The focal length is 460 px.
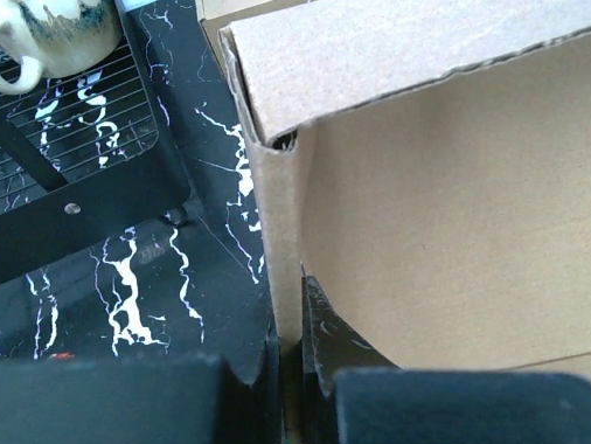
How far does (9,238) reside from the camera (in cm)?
25.0

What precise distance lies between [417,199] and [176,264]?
0.174 m

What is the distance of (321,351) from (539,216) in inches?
5.10

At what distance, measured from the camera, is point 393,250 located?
0.171 m

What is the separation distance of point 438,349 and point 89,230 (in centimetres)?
20.4

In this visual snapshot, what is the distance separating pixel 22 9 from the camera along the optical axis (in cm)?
32.5

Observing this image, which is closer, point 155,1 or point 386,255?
point 386,255

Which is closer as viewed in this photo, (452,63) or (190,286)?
(452,63)

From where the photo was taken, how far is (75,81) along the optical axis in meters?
0.397

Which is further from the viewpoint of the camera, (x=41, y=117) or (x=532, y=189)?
(x=41, y=117)

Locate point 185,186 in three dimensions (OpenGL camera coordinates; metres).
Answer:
(-0.067, 0.022, -0.280)

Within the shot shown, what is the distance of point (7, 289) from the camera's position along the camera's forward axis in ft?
1.000

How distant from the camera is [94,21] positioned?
355 millimetres

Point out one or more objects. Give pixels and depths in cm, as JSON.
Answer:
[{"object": "cream mug", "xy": [37, 4], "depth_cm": 32.7}]

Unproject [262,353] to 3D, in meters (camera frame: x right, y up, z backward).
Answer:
(-0.006, -0.023, -0.078)

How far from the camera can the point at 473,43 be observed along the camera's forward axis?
0.082 m

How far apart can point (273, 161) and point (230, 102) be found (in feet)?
0.957

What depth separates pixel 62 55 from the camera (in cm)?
35.9
